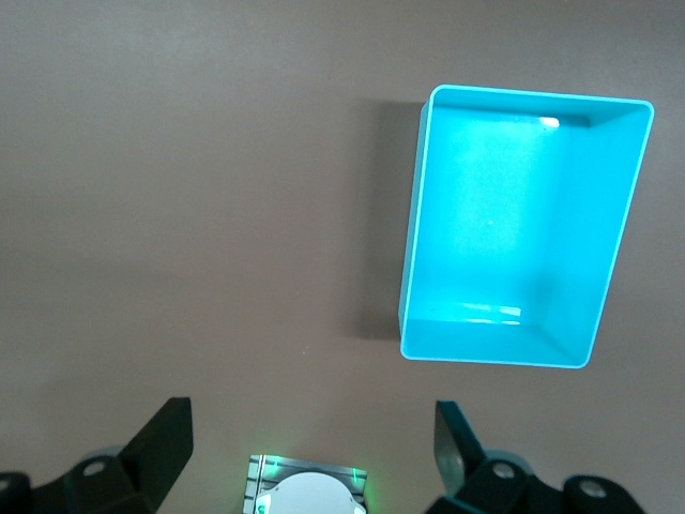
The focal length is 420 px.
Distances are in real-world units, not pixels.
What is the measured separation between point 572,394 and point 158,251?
66.6 centimetres

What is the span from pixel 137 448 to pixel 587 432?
29.64 inches

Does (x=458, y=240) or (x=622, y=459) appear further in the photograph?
(x=622, y=459)

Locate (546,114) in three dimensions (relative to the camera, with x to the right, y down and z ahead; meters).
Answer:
(0.257, -0.185, 0.525)

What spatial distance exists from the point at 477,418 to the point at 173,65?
0.673 metres

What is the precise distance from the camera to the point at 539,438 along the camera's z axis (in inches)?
26.51

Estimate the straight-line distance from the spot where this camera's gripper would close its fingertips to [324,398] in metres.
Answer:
0.514

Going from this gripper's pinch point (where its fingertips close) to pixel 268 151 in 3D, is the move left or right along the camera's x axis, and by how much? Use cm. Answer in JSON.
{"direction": "left", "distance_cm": 9.1}

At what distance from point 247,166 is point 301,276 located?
6.64 inches

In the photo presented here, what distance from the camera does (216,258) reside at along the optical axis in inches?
23.10

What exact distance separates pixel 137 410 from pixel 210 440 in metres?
0.125

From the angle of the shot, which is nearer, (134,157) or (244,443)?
(134,157)

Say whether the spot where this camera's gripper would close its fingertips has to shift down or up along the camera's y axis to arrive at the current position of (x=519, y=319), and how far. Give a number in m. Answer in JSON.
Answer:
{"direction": "down", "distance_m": 0.031}

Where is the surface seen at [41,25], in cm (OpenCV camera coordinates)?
(-37.2, -28.5, 50.3)

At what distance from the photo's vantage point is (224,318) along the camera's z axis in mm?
613

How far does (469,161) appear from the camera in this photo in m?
0.549

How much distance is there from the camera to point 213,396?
65.0cm

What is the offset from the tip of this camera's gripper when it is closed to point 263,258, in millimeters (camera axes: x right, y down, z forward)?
(-104, -60, 423)

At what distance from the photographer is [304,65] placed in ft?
1.698

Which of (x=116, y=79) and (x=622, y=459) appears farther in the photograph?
(x=622, y=459)

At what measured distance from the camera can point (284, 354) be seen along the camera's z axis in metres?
0.630

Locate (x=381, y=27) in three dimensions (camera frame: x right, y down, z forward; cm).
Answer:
(4.5, -28.4, 50.5)

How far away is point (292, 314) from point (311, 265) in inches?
3.21

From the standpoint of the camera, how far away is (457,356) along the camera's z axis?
1.733 ft

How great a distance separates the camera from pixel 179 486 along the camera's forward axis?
0.700 metres
